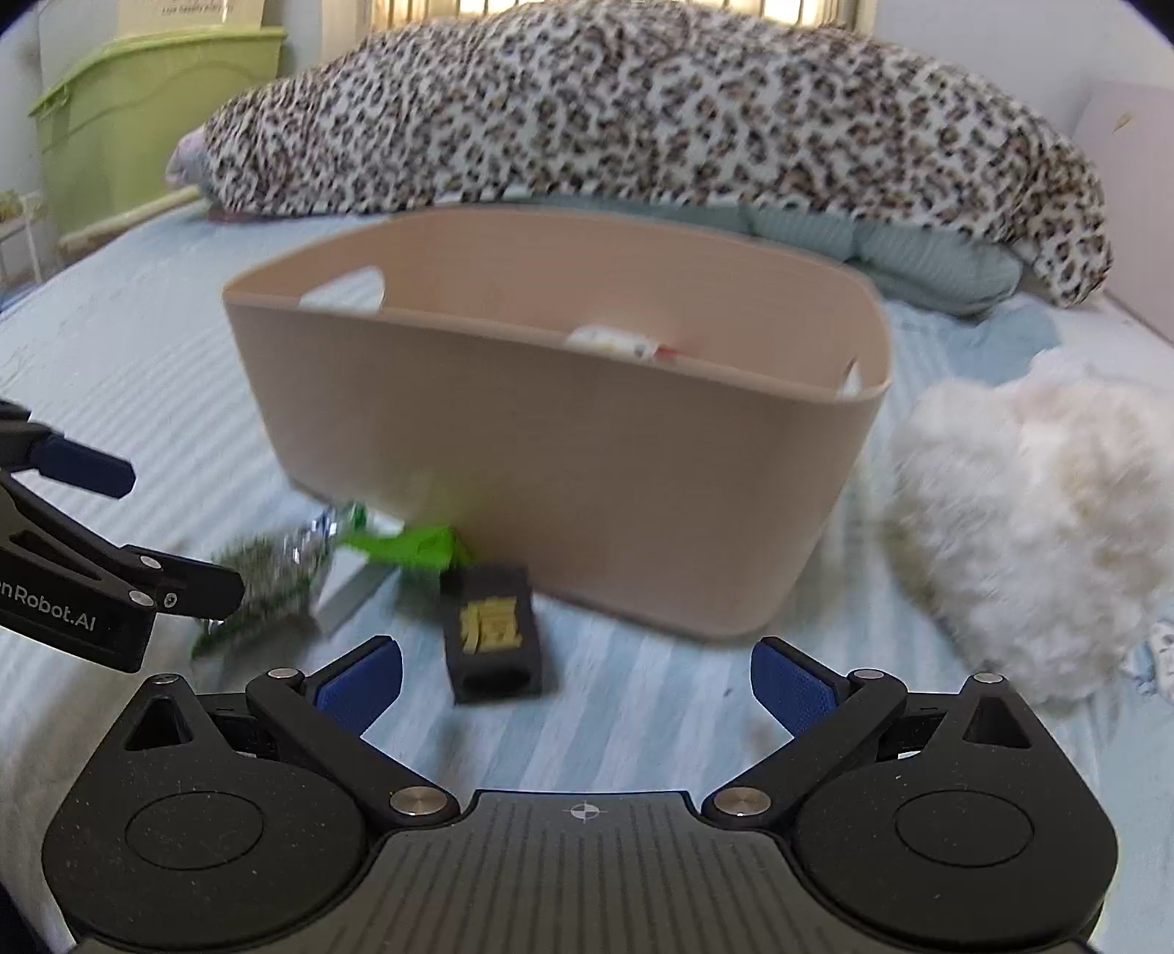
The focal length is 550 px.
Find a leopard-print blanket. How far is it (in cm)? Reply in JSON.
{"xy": [658, 100], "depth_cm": 49.6}
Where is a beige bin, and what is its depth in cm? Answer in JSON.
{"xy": [674, 492], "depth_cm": 16.2}
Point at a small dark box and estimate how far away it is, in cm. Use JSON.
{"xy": [491, 630], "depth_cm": 17.8}
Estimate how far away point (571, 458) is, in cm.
16.7
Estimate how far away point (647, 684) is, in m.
0.198
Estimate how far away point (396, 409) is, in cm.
18.3
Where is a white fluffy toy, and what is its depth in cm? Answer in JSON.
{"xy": [1033, 511], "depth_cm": 16.8}
